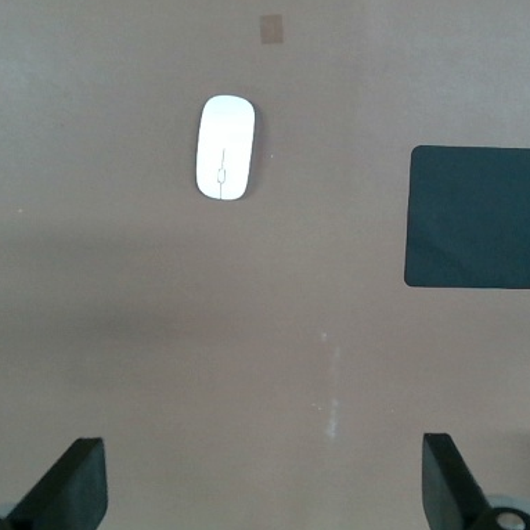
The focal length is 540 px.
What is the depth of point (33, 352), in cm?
63.7
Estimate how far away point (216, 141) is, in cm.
57.7
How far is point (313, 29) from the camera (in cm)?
57.2
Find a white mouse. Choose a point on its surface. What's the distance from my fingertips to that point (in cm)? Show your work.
Where the fingertips would meet: at (266, 445), depth ~ 16.4 cm
White mouse: at (227, 129), depth ~ 57.6 cm
Ahead = object depth - fingertip depth = 57.6 - 16.4 = 41.2 cm
Right of the fingertips ~ -6.8 cm
Down from the fingertips ~ -18.4 cm
Total distance = sqrt(ahead**2 + right**2 + down**2) = sqrt(41.2**2 + (-6.8)**2 + (-18.4)**2) = 45.6 cm
